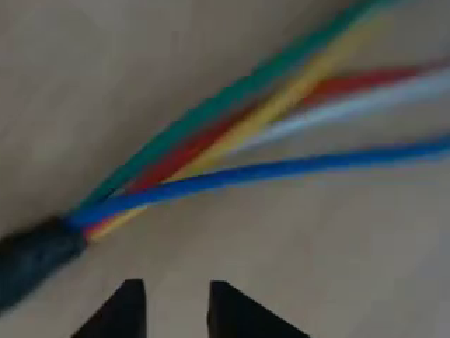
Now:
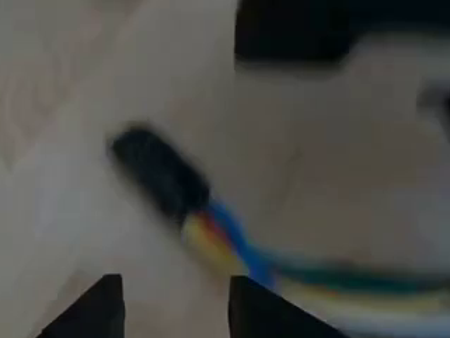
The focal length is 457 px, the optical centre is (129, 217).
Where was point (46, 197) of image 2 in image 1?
out of view
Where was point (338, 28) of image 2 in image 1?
moved
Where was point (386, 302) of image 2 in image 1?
[381, 19]
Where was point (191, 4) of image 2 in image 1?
out of view
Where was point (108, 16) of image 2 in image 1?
out of view
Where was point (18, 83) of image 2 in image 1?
out of view
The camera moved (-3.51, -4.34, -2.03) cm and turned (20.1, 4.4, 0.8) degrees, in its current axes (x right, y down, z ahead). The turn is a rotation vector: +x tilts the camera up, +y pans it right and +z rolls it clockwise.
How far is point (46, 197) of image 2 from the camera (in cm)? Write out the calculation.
Same point in image 1: out of view, so can't triangulate
Depth ≈ 17.3 cm
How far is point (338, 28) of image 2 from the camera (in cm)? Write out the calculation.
Same point in image 1: it moved, so can't triangulate
Depth ≈ 10.2 cm
